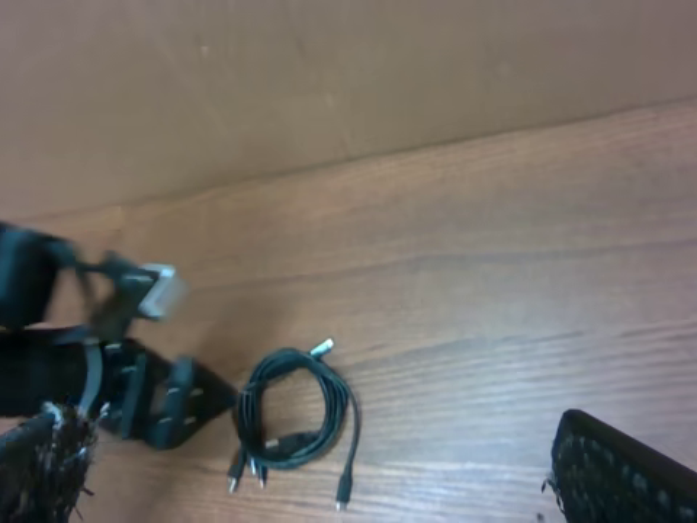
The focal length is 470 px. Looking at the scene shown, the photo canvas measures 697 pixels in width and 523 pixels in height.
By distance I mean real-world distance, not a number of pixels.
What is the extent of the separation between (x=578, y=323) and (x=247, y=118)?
0.43m

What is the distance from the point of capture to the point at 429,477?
1.484 ft

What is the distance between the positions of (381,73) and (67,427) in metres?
0.50

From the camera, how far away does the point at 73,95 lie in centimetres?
53.9

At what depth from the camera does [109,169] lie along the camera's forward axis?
664 mm

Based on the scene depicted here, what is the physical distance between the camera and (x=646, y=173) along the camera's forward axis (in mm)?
518

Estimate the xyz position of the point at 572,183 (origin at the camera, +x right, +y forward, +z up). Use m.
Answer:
(0.250, 0.537, 0.087)

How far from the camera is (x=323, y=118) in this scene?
0.57m

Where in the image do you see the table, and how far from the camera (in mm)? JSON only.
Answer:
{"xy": [564, 291], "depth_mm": 490}

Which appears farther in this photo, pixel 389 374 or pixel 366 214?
pixel 366 214

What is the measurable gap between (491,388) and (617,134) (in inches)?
12.84

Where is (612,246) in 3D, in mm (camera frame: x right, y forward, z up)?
(271, 496, 16)

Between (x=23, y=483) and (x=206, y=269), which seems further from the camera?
(x=206, y=269)

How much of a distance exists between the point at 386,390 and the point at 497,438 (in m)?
0.12

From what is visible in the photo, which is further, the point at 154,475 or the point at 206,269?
the point at 206,269

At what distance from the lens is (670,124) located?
1.752ft

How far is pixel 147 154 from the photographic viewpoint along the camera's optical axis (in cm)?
63.3

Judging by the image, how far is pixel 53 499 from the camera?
7.9 centimetres
